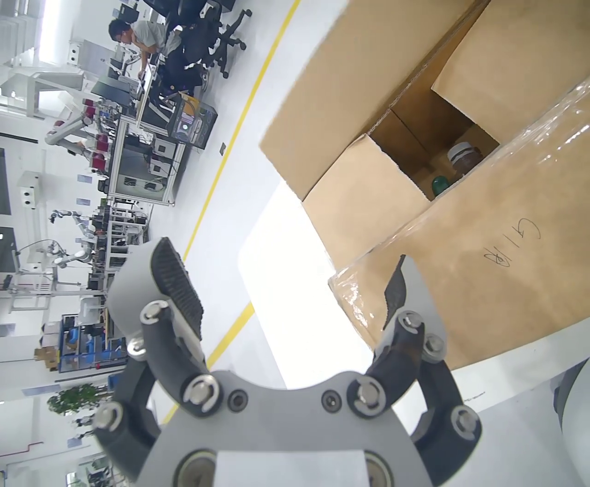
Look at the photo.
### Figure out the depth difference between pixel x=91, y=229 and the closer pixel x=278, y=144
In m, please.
I'd say 4.13 m.

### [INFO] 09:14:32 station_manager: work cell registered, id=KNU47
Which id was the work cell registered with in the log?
The id was KNU47.

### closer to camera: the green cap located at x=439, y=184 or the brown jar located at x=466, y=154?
the brown jar

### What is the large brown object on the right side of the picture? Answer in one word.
Box

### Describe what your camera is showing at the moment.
The view is tilted on its side, with a two-fingered gripper at the bottom and an open cardboard box on a white surface at the right. A bottle or jar and something green are inside the box. Behind is a bright workshop or lab with yellow floor lines, equipment, and a person by a desk at the upper left.

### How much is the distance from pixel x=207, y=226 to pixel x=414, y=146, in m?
About 2.40 m, straight-line.

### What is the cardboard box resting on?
The cardboard box is resting on a white surface.

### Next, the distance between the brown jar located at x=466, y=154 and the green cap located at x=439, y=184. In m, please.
I get 0.05 m.

